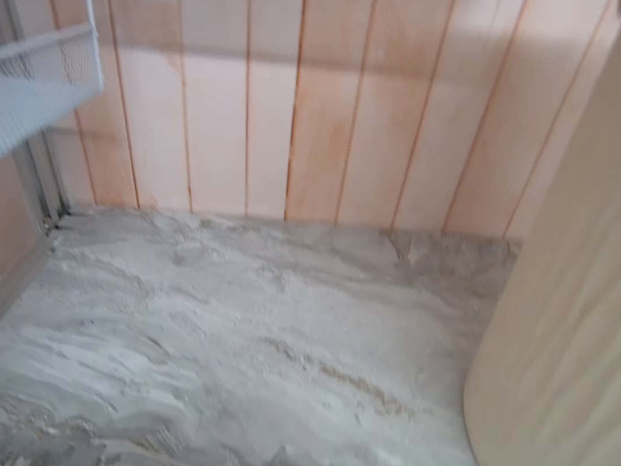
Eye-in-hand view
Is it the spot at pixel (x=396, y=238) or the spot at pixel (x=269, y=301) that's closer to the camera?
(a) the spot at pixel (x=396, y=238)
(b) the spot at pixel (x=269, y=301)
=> b
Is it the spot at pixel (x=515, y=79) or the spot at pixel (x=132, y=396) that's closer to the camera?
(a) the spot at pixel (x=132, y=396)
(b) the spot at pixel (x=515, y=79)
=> a
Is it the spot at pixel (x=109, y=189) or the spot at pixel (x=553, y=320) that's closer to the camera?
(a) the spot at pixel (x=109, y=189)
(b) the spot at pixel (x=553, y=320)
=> b
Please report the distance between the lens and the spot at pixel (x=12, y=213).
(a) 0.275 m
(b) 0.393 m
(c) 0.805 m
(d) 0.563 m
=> b
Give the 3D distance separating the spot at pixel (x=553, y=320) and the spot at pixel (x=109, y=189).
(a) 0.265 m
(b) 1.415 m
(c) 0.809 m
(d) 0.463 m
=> d
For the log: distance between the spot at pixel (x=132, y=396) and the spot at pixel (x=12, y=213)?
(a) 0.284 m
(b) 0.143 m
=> a
